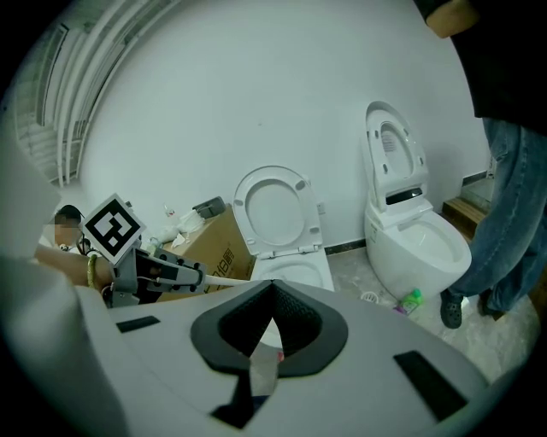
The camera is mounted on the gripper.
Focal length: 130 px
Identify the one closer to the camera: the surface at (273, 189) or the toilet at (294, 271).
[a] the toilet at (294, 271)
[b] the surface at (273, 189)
b
